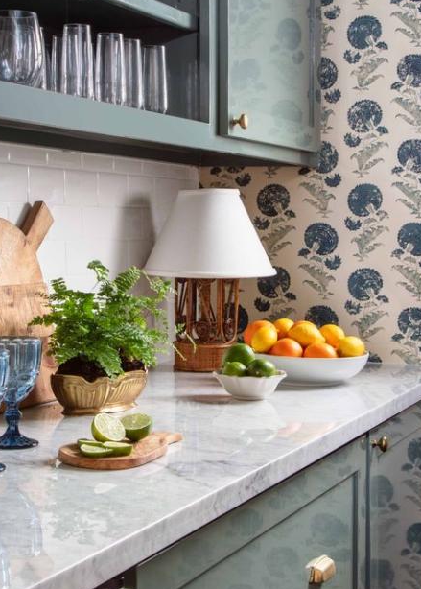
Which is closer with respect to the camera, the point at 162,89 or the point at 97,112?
the point at 97,112

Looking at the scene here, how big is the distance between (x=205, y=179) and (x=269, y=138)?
1.95 ft

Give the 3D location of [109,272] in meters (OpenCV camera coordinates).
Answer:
(-0.25, -0.05, 2.81)

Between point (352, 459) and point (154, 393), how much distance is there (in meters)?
0.47

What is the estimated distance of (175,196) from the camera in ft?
10.4

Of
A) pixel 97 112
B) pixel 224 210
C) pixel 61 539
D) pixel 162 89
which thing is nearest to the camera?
pixel 61 539

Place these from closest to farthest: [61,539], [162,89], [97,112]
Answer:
[61,539] < [97,112] < [162,89]

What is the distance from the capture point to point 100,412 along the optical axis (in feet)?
6.88

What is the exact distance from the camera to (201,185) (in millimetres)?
3340

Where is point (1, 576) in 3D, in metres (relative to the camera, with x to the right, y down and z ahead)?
(-0.21, 0.29, 1.19)

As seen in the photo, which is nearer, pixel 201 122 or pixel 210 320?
pixel 201 122

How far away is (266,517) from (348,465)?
1.58 ft

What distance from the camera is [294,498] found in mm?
1957

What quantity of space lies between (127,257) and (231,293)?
1.06ft

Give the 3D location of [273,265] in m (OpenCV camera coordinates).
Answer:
(0.18, -0.08, 3.31)

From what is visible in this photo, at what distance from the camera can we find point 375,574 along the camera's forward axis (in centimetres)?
249

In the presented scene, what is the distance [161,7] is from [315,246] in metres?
1.11

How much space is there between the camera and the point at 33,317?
231cm

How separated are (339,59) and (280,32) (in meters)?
0.41

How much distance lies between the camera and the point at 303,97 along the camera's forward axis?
3.05 m

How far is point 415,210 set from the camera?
3151mm

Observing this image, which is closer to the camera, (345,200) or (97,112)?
(97,112)

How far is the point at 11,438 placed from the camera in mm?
1884
